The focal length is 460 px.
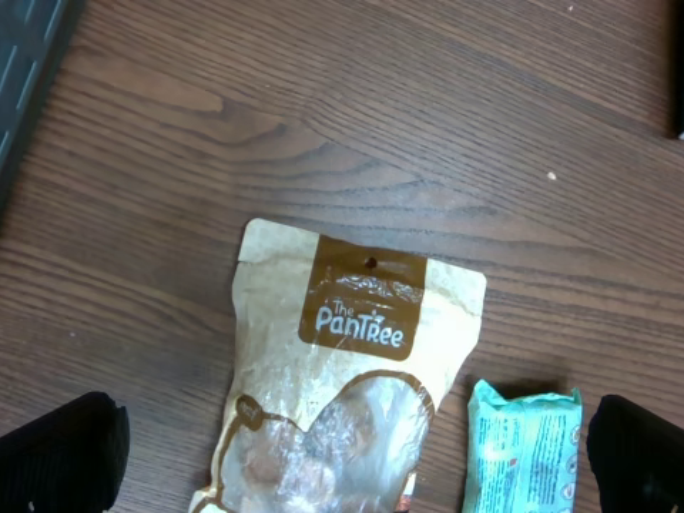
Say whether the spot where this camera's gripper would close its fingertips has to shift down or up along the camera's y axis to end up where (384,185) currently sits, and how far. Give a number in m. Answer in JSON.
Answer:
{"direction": "up", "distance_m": 0.079}

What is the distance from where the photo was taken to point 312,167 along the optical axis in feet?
0.951

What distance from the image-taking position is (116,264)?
27.9 cm

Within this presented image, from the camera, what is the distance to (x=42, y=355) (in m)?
0.278

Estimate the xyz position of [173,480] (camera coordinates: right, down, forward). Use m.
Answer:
(-0.108, 0.143, 0.293)

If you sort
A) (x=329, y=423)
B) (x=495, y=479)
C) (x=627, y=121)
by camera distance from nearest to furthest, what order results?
(x=329, y=423), (x=495, y=479), (x=627, y=121)

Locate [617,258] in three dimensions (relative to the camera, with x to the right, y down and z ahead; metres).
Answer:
(0.192, 0.001, 0.320)

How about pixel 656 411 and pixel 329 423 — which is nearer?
pixel 329 423

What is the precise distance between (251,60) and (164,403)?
219mm

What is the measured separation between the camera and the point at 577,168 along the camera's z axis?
1.024 feet

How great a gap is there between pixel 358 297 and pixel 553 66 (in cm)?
20.3

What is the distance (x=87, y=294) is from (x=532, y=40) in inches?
12.82

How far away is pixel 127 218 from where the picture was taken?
279 mm

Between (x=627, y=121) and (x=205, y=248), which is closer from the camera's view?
(x=205, y=248)

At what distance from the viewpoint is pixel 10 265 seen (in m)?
0.272

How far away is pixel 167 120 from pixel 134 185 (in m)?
0.044

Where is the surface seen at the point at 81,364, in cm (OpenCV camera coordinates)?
(-15.9, 6.6, 28.1)

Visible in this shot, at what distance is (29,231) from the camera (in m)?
0.272

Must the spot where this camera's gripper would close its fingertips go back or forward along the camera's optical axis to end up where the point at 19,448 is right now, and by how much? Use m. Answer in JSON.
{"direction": "back", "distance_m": 0.026}

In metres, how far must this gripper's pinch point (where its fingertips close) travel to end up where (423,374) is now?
0.201

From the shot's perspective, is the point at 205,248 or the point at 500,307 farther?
the point at 500,307

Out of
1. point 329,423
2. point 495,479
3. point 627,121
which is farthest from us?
point 627,121

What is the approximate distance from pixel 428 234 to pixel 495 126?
84mm

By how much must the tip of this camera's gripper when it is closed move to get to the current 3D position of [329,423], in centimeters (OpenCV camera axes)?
(-0.7, 6.2, 17.1)

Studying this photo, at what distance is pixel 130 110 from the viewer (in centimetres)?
27.5

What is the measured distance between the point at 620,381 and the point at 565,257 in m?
0.101

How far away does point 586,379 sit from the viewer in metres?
0.323
